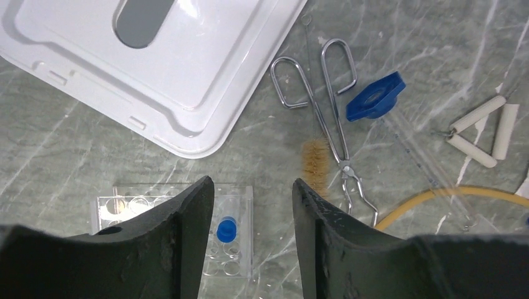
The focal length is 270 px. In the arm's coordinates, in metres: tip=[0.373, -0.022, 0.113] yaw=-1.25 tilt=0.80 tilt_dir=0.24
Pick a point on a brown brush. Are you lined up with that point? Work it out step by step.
Brown brush: pixel (315, 165)
Where the gripper would land if lowered vertically: (248, 159)
Offset right in the image ≈ 0.060 m
Offset up in the image ≈ -0.002 m
Image right, in the arm's axes = (cos(yaw), sin(yaw)) = (cos(-1.25), sin(-1.25)) = (0.315, -0.949)
Image up, in the arm's axes = (-sin(yaw), cos(yaw)) = (0.949, 0.315)
Move = offset right × image right + offset up × image up = 0.060 × (0.315, -0.949) + (-0.002) × (0.949, 0.315) = (0.017, -0.058) m
Goal = tip + move = (0.373, -0.022) + (0.017, -0.058) = (0.390, -0.080) m
Distance to move = √(0.017² + (-0.058)²) = 0.060 m
Lined up (within 0.02 m)? 0.060 ≥ 0.02, so no
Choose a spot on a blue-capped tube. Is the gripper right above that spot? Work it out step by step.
Blue-capped tube: pixel (225, 229)
Where the gripper would land if lowered vertically: (248, 159)
Offset right in the image ≈ -0.016 m
Offset up in the image ≈ -0.036 m
Image right, in the arm's axes = (cos(yaw), sin(yaw)) = (cos(-1.25), sin(-1.25)) = (0.315, -0.949)
Image up, in the arm's axes = (-sin(yaw), cos(yaw)) = (0.949, 0.315)
Move = offset right × image right + offset up × image up = -0.016 × (0.315, -0.949) + (-0.036) × (0.949, 0.315) = (-0.039, 0.004) m
Goal = tip + move = (0.373, -0.022) + (-0.039, 0.004) = (0.334, -0.018) m
Distance to move = √((-0.039)² + 0.004²) = 0.039 m
Lined up (within 0.02 m)? 0.039 ≥ 0.02, so no
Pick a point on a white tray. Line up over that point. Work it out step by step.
White tray: pixel (156, 68)
Where the gripper would land if lowered vertically: (248, 159)
Offset right in the image ≈ -0.079 m
Offset up in the image ≈ 0.080 m
Image right, in the arm's axes = (cos(yaw), sin(yaw)) = (cos(-1.25), sin(-1.25)) = (0.315, -0.949)
Image up, in the arm's axes = (-sin(yaw), cos(yaw)) = (0.949, 0.315)
Move = offset right × image right + offset up × image up = -0.079 × (0.315, -0.949) + 0.080 × (0.949, 0.315) = (0.051, 0.100) m
Goal = tip + move = (0.373, -0.022) + (0.051, 0.100) = (0.424, 0.078) m
Distance to move = √(0.051² + 0.100²) = 0.112 m
Lined up already (within 0.02 m)? 0.112 ≥ 0.02, so no
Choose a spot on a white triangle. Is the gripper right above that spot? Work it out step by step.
White triangle: pixel (484, 133)
Where the gripper would land if lowered vertically: (248, 159)
Offset right in the image ≈ 0.237 m
Offset up in the image ≈ 0.027 m
Image right, in the arm's axes = (cos(yaw), sin(yaw)) = (cos(-1.25), sin(-1.25)) = (0.315, -0.949)
Image up, in the arm's axes = (-sin(yaw), cos(yaw)) = (0.949, 0.315)
Move = offset right × image right + offset up × image up = 0.237 × (0.315, -0.949) + 0.027 × (0.949, 0.315) = (0.100, -0.216) m
Goal = tip + move = (0.373, -0.022) + (0.100, -0.216) = (0.473, -0.238) m
Distance to move = √(0.100² + (-0.216)²) = 0.238 m
Lined up (within 0.02 m)? 0.238 ≥ 0.02, so no
